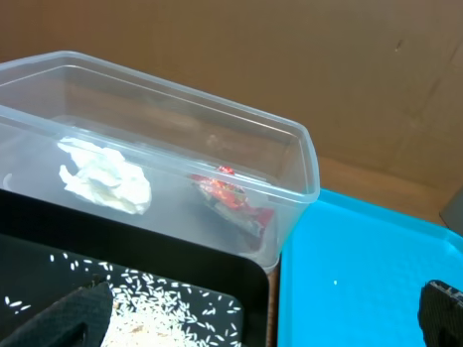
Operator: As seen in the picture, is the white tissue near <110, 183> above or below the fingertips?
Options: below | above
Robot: above
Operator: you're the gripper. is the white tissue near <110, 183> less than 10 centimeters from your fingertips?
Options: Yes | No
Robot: No
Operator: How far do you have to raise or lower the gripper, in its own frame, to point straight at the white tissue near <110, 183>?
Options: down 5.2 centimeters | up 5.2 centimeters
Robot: down 5.2 centimeters
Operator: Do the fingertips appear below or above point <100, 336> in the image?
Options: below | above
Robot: above
